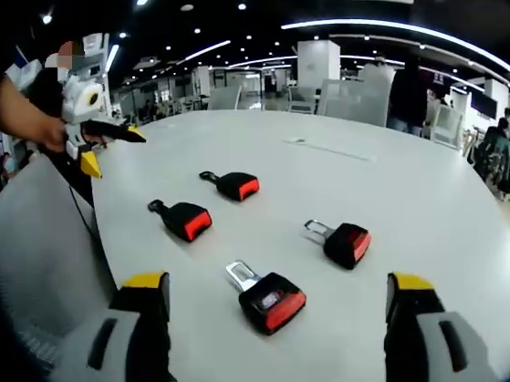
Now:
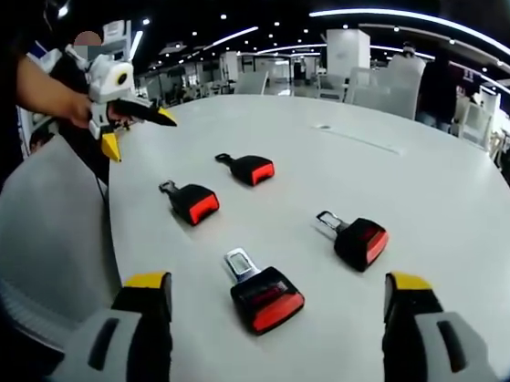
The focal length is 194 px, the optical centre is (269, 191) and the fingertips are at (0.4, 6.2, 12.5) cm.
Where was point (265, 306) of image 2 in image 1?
[274, 307]
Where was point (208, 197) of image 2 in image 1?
[201, 214]
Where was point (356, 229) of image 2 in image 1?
[341, 233]
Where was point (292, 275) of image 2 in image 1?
[291, 278]
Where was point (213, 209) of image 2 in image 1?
[207, 225]
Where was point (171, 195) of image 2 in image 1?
[162, 214]
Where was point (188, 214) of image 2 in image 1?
[183, 231]
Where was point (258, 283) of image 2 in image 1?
[264, 287]
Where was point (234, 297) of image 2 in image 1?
[242, 303]
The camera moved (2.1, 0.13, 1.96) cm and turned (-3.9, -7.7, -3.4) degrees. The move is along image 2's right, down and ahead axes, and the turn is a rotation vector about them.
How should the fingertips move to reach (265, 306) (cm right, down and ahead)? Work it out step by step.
Match in image 1: (274, 307)
Lens distortion: noticeable, but triangulation still works here
Without the rotation = (274, 307) rotated by (3.9, 7.7, 3.4) degrees = (293, 292)
Shift in x = 293 − 265 = 28 px
Pixels from centre = 293 − 269 = 24 px
Depth = (focal length × move right − pixels from centre × move ahead) / shift = (194 × 2.1 − 24 × 1.96) / 28 = (407.4 − 47.04) / 28 = 360.36 / 28 = 12.9 cm
Right of the camera ≈ -0.3 cm
Down from the camera ≈ 8.8 cm
Offset = (right, down, depth) − fingertips = (-0.3, 8.8, 12.9) − (0.4, 6.2, 12.5) = (-0.7, 2.6, 0.4) cm
Between the fingers? no
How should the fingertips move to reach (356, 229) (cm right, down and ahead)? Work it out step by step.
Match in image 1: (341, 233)
Lens distortion: too large to triangulate
Estimated depth ≈ 18.8 cm
Right of the camera ≈ 9.2 cm
Down from the camera ≈ 4.0 cm
Offset = (right, down, depth) − fingertips = (9.2, 4.0, 18.8) − (0.4, 6.2, 12.5) = (8.8, -2.2, 6.3) cm
Between the fingers? no
